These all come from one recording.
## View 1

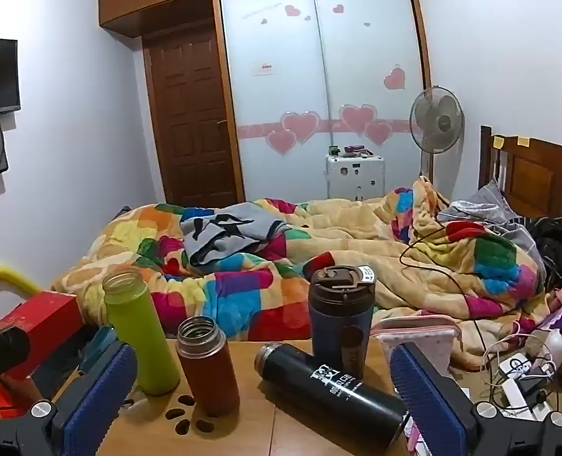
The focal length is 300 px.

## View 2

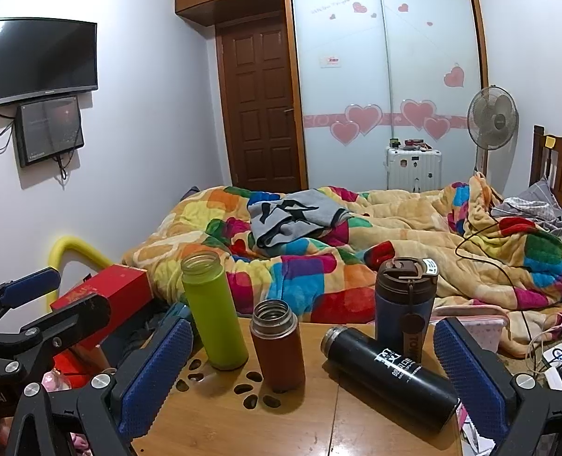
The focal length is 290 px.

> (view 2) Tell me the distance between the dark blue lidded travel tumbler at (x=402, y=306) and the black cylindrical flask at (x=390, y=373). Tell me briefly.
Around 0.08 m, point to point.
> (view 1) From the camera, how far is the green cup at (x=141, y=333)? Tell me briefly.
Roughly 0.33 m from the viewpoint.
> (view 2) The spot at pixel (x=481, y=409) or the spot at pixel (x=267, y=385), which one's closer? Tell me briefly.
The spot at pixel (x=481, y=409).
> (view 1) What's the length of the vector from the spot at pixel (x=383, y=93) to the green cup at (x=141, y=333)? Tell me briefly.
Best guess: 2.28 m.
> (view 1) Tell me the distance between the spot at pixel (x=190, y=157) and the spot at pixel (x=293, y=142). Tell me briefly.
Estimated: 1.17 m.
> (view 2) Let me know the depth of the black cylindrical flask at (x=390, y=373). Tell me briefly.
Roughly 0.29 m.
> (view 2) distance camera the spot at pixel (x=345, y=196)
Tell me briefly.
Somewhere near 1.29 m.
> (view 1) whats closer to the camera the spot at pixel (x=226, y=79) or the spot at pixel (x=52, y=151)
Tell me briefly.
Looks like the spot at pixel (x=52, y=151).
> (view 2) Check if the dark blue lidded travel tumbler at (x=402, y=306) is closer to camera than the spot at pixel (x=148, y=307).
Yes.
